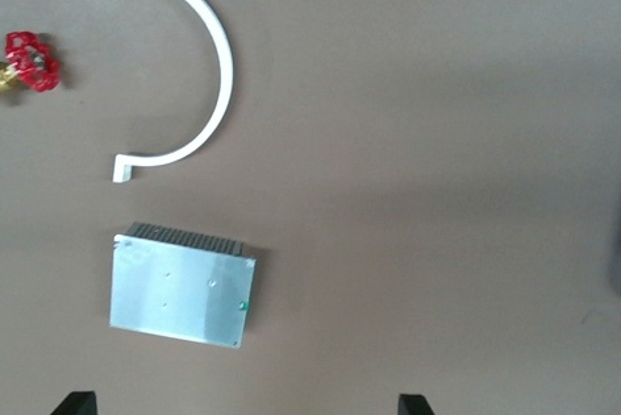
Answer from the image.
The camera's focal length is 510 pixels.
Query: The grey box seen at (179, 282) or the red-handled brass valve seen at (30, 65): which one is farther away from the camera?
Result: grey box
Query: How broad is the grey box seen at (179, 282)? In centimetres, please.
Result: 12.9
